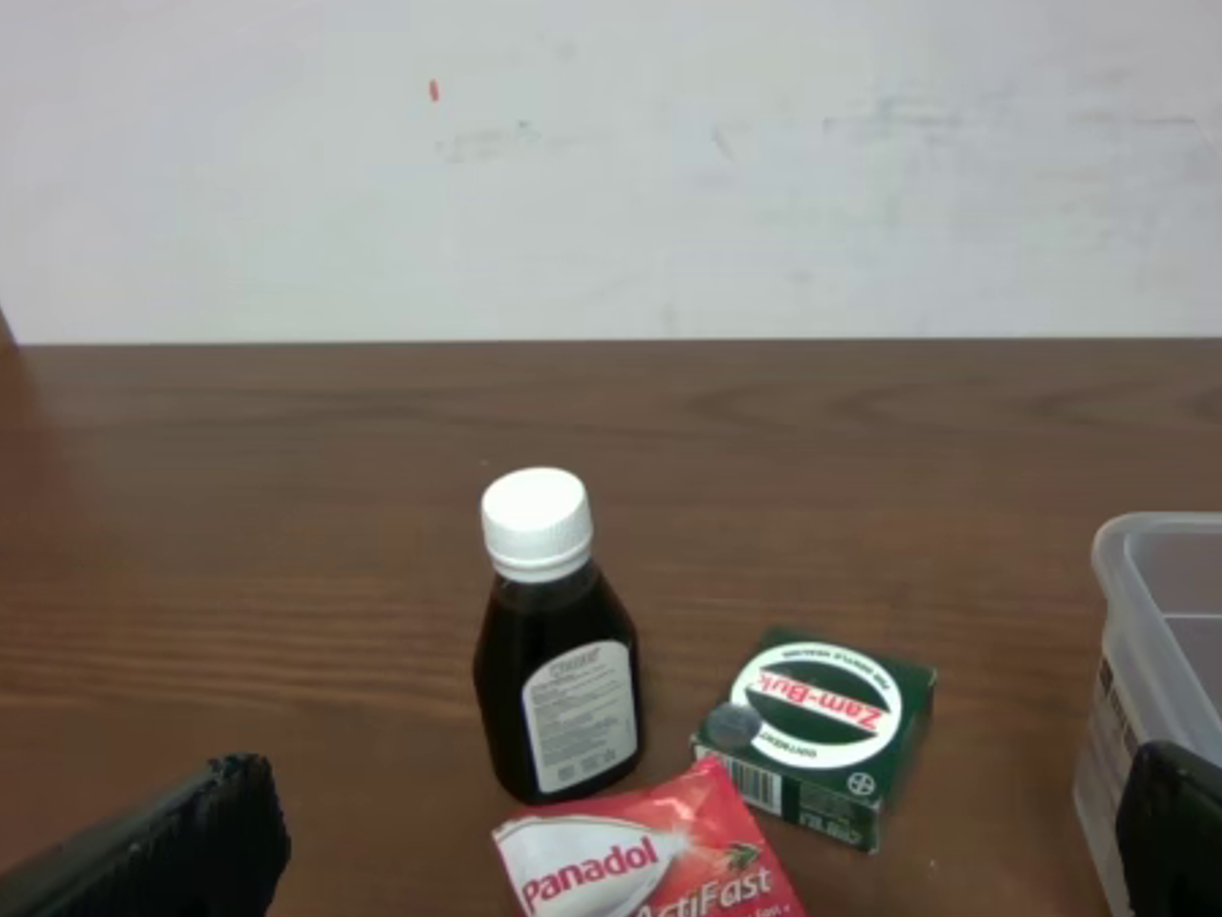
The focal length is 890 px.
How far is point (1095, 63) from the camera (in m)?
0.506
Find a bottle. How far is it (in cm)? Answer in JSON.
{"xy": [553, 659], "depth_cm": 25.7}
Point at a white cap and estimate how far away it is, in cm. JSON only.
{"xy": [537, 518], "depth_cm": 24.3}
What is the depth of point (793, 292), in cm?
59.2
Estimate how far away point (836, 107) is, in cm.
52.8
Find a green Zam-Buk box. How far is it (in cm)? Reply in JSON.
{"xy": [815, 727], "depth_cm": 28.2}
